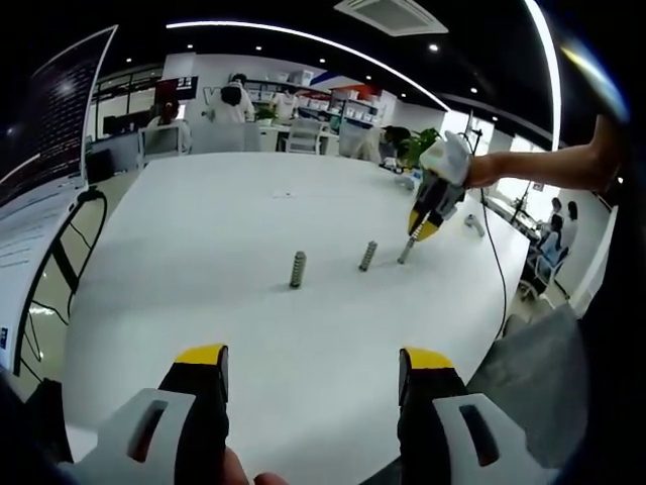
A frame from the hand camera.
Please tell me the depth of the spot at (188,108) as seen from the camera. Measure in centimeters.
around 219.6 cm

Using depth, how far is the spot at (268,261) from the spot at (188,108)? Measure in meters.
around 3.384 m

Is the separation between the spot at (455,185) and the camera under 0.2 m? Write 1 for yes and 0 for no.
0

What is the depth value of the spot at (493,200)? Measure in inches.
around 100.6 in

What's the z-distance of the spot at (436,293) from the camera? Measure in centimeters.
around 35.3 cm

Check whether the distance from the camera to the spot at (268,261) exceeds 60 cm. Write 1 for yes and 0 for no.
0

